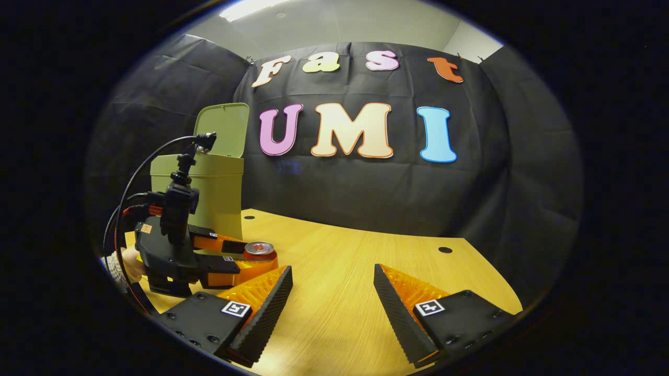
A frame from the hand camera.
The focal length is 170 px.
Pixel <229, 218> and the open bin near <217, 183> sit about 10.4 centimeters from each other.
Measured from the camera, pixel <280, 302> is 9.4 centimeters away.
Looking through the camera, the open bin near <217, 183> is about 24.8 centimeters away.
